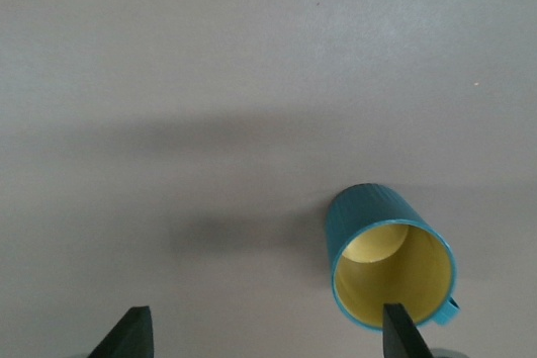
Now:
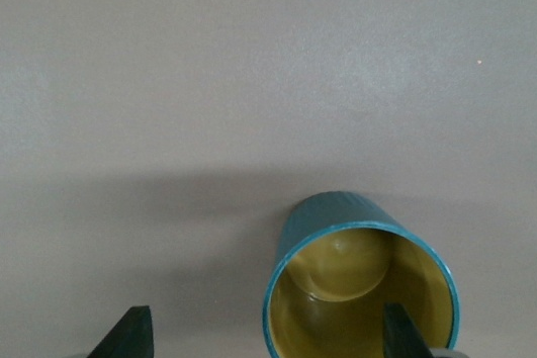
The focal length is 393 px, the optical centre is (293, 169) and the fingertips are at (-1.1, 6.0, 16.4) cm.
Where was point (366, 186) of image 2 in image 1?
[389, 175]
